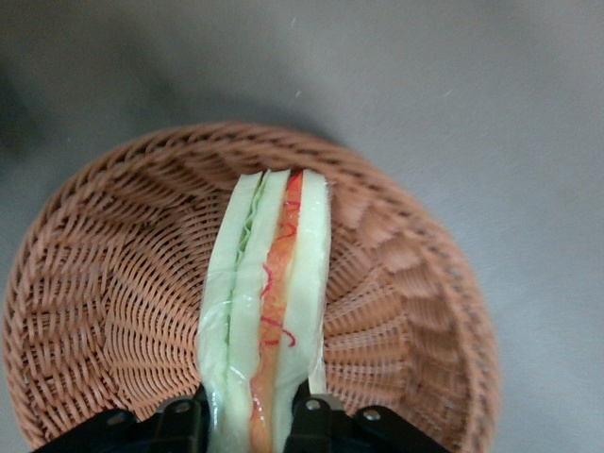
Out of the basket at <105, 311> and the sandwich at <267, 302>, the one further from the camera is the basket.
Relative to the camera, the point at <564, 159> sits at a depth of 0.218 meters.
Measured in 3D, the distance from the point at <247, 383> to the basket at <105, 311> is 0.181 meters.
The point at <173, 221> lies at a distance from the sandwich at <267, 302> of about 0.129 meters.
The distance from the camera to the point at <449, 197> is 0.230 meters.
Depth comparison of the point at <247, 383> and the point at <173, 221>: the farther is the point at <173, 221>.
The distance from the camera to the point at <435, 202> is 0.232 meters.
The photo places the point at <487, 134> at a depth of 0.221 meters.
